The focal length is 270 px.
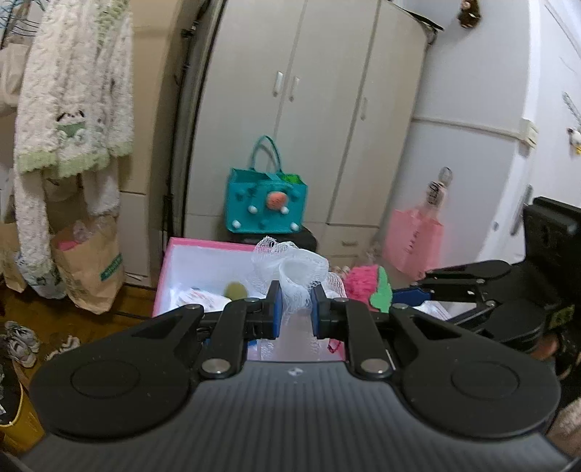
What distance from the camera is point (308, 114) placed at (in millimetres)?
1082

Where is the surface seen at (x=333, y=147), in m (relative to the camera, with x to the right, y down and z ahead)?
(0.183, -0.346, 1.187)

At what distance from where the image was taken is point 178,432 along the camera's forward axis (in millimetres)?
36

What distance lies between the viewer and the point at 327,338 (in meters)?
0.098

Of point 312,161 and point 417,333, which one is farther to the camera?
point 312,161

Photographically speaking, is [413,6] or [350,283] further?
[413,6]

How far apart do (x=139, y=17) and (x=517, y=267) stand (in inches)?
53.58

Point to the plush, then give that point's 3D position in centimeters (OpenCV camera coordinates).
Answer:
(363, 283), at (5.1, 4.3, 19.0)

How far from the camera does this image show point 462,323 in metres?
0.139

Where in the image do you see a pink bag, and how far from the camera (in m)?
[414,240], 1.128 m

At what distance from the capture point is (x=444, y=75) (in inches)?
40.89

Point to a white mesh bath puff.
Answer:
(291, 267)

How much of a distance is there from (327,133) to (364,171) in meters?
0.289

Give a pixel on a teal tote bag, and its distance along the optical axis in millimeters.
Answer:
(267,203), 962 millimeters

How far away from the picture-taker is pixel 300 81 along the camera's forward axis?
3.308 feet

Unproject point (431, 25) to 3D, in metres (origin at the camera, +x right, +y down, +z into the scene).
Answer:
(0.723, -1.044, 0.993)

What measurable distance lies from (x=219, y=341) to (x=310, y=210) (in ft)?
4.019

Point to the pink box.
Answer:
[171,265]

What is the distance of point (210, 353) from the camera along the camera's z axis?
0.063 meters

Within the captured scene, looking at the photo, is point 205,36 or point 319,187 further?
point 319,187

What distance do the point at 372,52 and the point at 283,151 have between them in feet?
2.129

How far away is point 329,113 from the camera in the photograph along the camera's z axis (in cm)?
111.0
